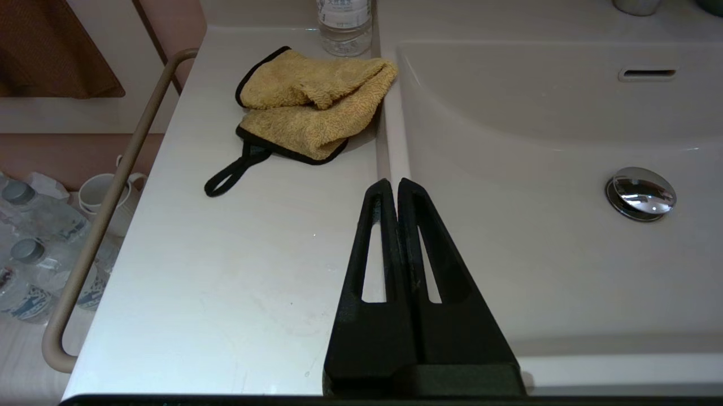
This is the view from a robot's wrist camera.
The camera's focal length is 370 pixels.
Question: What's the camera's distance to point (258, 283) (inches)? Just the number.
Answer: 11.0

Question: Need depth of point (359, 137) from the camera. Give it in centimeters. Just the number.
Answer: 37.2

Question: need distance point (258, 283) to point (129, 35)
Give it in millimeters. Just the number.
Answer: 476

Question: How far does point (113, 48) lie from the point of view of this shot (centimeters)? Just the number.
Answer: 54.9

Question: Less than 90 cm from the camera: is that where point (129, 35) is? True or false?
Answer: True

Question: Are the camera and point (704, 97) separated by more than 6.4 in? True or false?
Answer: True

